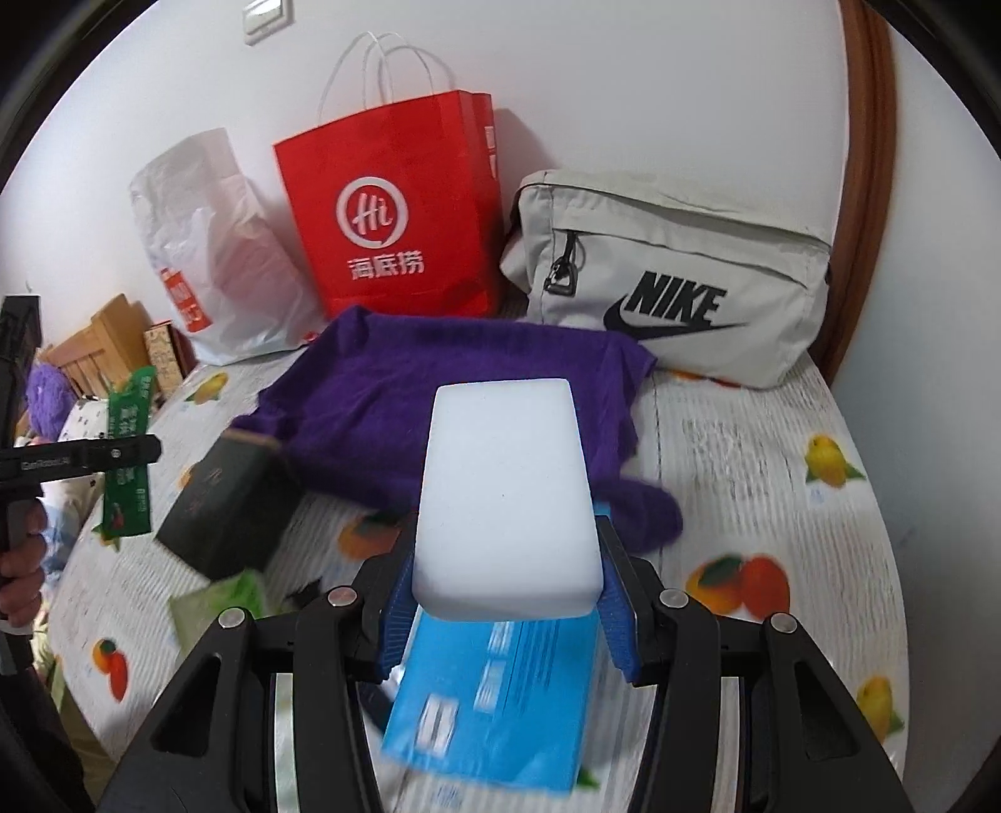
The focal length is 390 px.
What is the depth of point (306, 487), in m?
0.289
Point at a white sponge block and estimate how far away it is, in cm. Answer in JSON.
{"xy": [505, 520], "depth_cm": 10.5}
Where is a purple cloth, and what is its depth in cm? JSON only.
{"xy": [349, 410], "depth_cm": 34.9}
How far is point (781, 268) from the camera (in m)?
0.278
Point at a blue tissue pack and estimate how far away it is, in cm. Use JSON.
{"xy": [492, 701], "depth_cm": 13.3}
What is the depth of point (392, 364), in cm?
40.0
